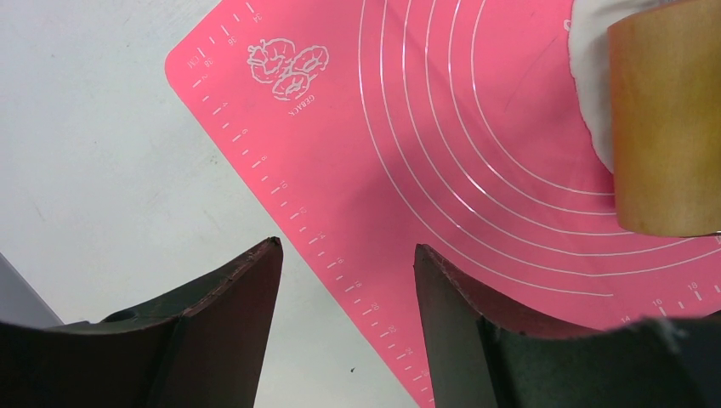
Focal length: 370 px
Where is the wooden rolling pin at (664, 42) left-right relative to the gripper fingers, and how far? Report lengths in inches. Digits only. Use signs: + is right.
4.8
